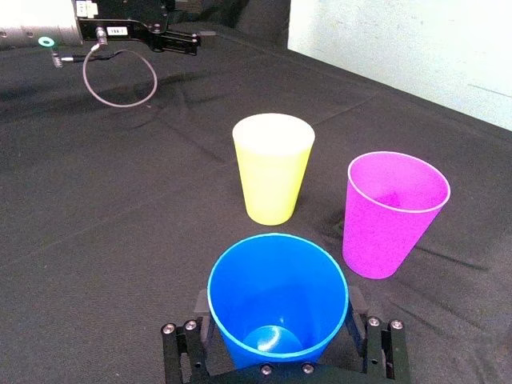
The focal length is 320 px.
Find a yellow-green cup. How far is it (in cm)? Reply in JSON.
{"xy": [272, 168], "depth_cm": 23.2}
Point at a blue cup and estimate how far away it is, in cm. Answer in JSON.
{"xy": [276, 297], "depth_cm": 18.8}
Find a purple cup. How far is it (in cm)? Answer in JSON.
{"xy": [392, 211], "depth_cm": 18.5}
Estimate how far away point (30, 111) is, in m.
0.444
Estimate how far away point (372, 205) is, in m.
0.191
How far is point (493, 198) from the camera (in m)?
0.321
